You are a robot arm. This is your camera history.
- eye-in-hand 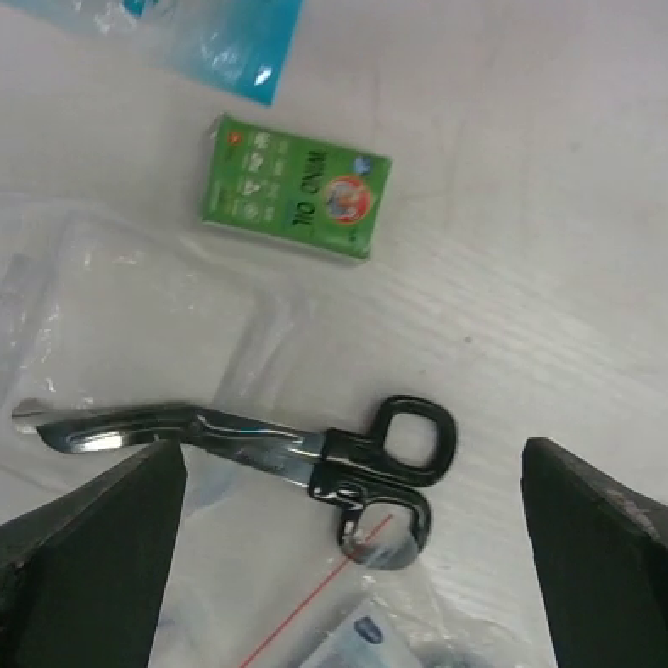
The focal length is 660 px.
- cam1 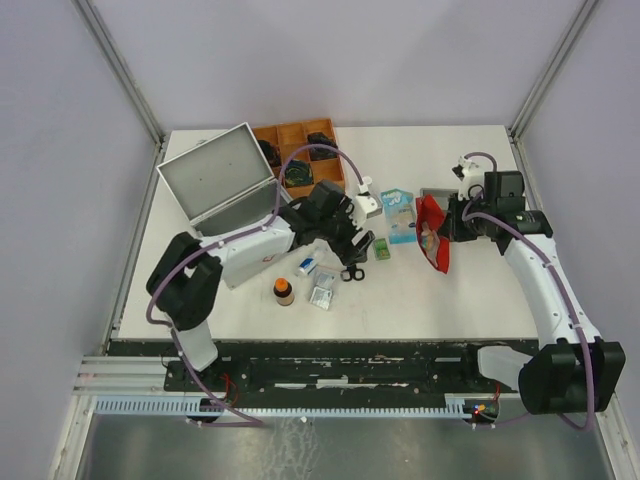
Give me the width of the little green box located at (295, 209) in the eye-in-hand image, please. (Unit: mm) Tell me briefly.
The little green box located at (295, 209) in the eye-in-hand image: about 33 millimeters.
